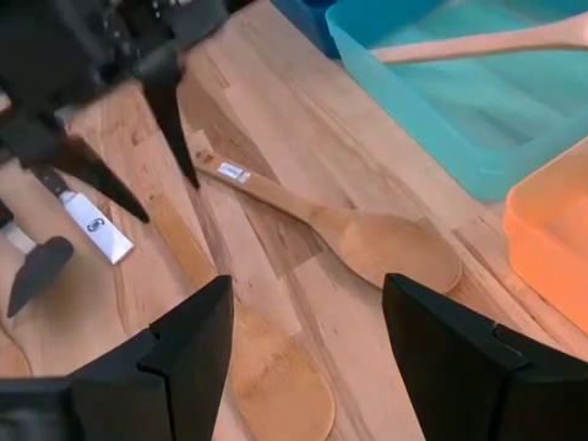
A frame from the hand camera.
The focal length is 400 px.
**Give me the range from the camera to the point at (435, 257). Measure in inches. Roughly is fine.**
11 inches.

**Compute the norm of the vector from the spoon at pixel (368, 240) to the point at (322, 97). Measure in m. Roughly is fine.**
0.19 meters.

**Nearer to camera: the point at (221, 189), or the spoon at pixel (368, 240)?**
The spoon at pixel (368, 240).

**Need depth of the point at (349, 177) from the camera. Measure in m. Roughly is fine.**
0.36 meters.

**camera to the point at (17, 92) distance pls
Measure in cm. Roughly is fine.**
17 centimeters.

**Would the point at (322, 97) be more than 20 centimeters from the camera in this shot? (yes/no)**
Yes.

